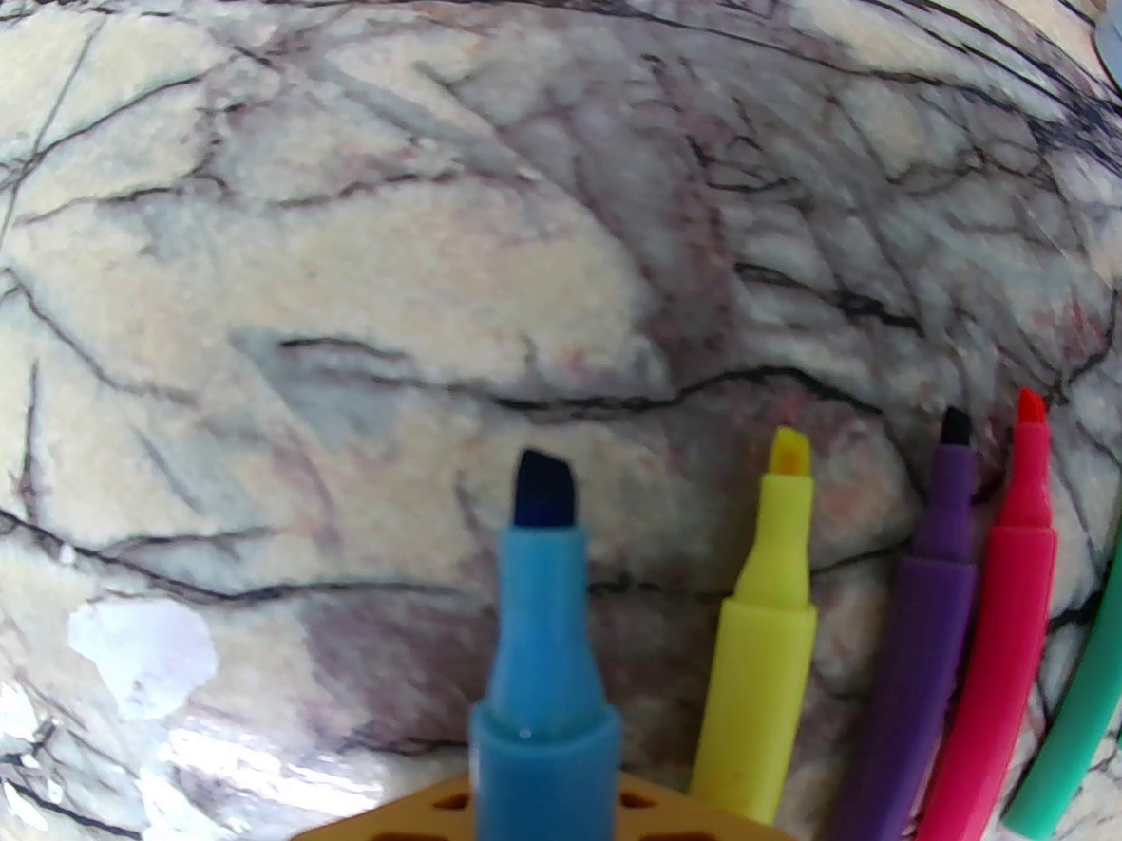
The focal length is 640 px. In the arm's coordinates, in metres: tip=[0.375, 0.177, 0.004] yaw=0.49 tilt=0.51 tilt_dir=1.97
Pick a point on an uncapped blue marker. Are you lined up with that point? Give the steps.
Uncapped blue marker: pixel (542, 620)
Where the gripper would land: (562, 746)
Gap right in the image ~ -0.004 m
Gap up in the image ~ 0.029 m
Image right, in the arm's axes = (cos(yaw), sin(yaw)) = (cos(0.49), sin(0.49)) = (0.882, 0.471)
Image up, in the arm's axes = (-sin(yaw), cos(yaw)) = (-0.471, 0.882)
Move = gap right * image right + gap up * image up = -0.004 * (0.882, 0.471) + 0.029 * (-0.471, 0.882) = (-0.017, 0.024) m
Target = tip + move = (0.375, 0.177) + (-0.017, 0.024) = (0.358, 0.201) m
Length of the move = sqrt((-0.017)**2 + 0.024**2) = 0.029 m
Lined up (within 0.02 m)? 0.029 >= 0.02, so no
